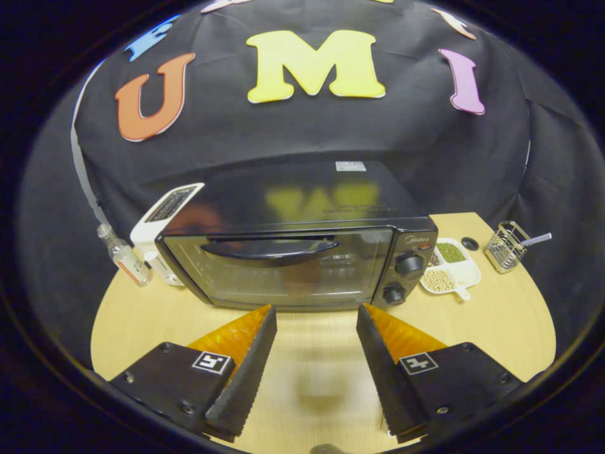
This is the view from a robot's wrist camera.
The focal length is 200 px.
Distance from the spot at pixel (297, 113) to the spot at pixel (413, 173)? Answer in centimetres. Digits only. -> 37.4
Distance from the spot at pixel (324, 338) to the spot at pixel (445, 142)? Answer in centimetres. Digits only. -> 65.0
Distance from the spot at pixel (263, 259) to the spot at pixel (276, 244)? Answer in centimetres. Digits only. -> 2.0
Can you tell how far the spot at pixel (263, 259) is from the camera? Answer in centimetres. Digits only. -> 16.4
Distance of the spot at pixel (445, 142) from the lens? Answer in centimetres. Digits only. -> 44.2
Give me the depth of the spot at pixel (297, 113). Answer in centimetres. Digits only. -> 42.9
